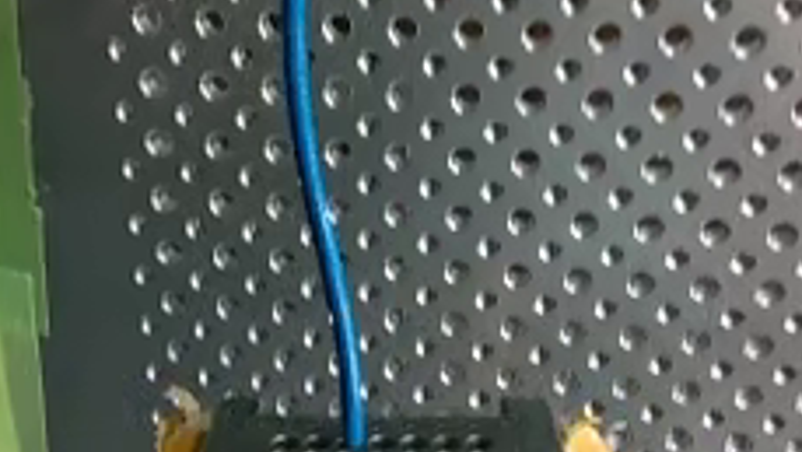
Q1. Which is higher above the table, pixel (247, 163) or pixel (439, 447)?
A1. pixel (439, 447)

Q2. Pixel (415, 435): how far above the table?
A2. 21.8 cm

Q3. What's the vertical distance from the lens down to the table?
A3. 31.9 cm

